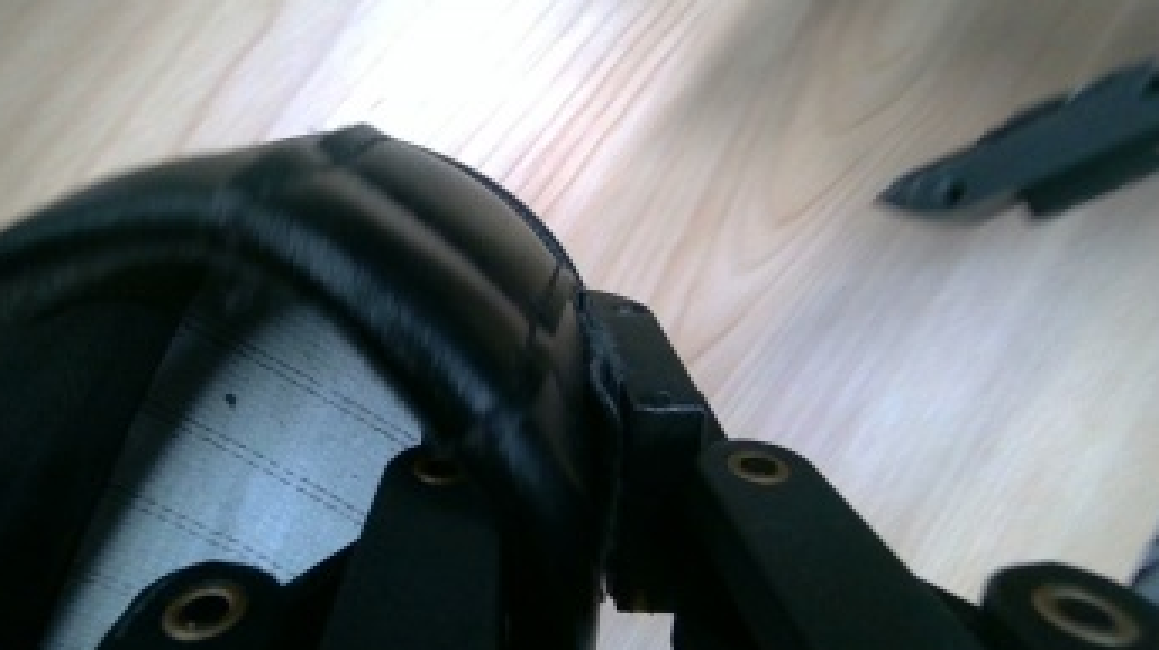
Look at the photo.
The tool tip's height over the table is 6.1 cm.
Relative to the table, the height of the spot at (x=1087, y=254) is 0.0 cm.
